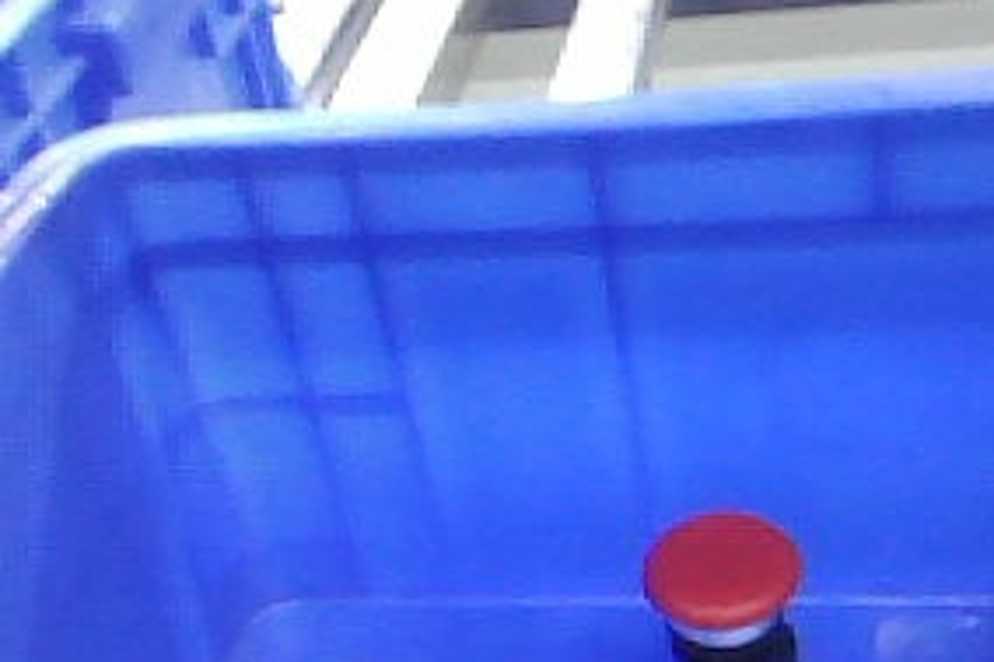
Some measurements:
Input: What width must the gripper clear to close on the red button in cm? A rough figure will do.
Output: Around 4 centimetres.
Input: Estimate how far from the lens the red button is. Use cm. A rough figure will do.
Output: Around 42 centimetres.
